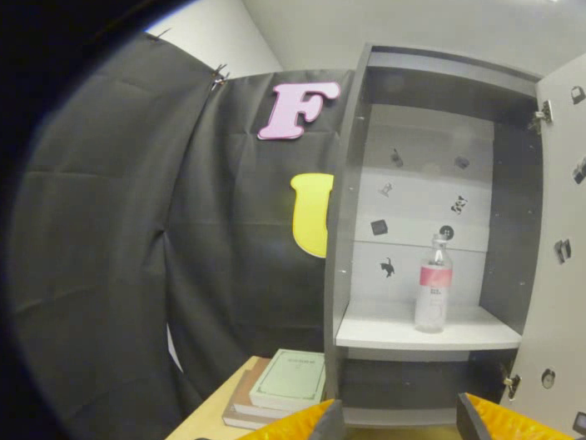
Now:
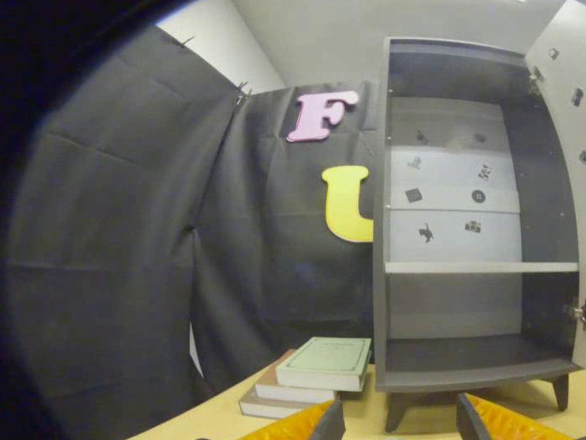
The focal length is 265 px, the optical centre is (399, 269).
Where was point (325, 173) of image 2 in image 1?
[294, 180]
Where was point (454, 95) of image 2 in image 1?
[442, 108]
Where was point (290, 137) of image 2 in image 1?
[262, 134]
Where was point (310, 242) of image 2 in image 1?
[277, 252]
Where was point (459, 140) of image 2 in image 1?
[437, 164]
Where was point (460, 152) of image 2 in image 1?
[437, 179]
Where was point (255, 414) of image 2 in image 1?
[239, 426]
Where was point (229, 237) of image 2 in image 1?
[199, 243]
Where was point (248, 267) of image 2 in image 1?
[218, 275]
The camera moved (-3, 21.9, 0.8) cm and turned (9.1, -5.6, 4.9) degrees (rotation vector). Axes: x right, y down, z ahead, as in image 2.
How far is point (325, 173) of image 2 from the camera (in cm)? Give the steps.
Same point in image 1: (294, 180)
Lens distortion: too large to triangulate
Depth by eye: about 91.0 cm
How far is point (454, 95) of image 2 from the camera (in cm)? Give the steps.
Same point in image 1: (442, 108)
Lens distortion: too large to triangulate
Depth by eye: about 69.1 cm
